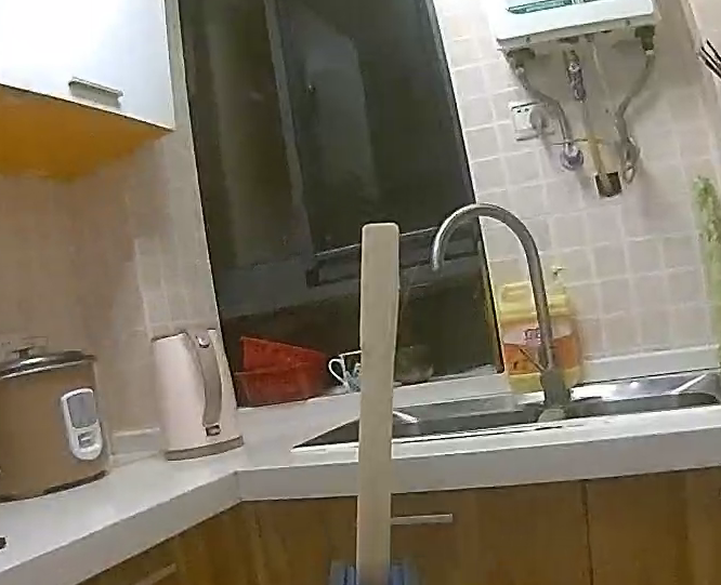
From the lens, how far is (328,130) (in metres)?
1.667

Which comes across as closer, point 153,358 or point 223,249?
point 153,358

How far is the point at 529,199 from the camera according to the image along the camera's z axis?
141.6 centimetres

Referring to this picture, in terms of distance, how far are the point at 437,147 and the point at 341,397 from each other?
24.87 inches

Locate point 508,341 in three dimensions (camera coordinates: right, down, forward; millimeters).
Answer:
(303, 96, 1350)

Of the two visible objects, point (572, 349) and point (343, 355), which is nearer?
point (572, 349)

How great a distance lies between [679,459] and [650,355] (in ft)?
1.962

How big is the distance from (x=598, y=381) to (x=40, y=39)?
127.9 centimetres

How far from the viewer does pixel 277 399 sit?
1.617m

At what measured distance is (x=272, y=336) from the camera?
171.4cm

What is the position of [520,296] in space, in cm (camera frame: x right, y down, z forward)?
(32.7, 0.3, 135.0)

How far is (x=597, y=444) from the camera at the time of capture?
0.786 metres

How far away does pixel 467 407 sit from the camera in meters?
1.248

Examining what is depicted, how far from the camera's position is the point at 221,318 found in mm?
1754

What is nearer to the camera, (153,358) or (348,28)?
(153,358)

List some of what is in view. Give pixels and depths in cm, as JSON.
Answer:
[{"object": "single wooden stick", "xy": [377, 394], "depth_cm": 13.0}]

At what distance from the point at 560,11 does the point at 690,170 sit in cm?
42.2

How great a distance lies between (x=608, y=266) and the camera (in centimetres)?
134.6
